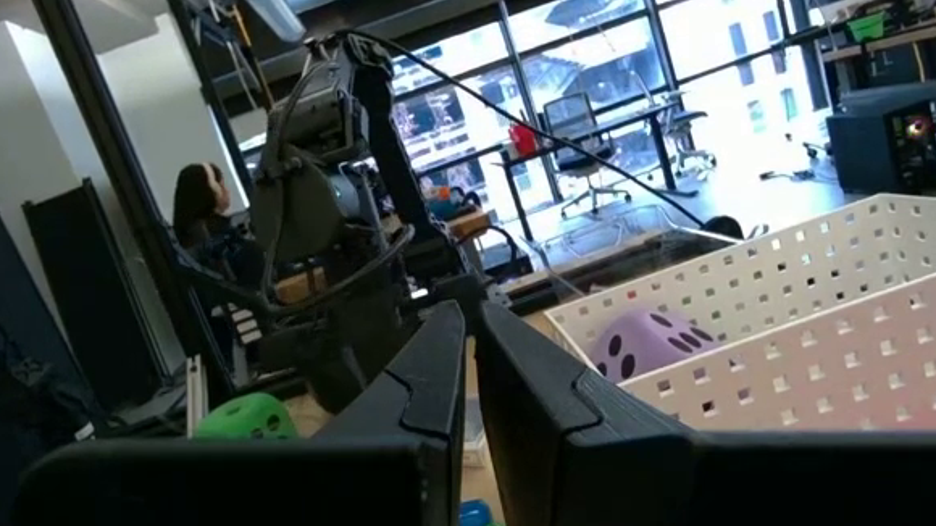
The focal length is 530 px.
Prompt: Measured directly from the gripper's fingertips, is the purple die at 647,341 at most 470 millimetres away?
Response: Yes.

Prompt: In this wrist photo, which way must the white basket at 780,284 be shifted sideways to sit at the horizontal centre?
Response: left

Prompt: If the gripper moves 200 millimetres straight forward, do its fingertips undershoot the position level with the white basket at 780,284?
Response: Yes.

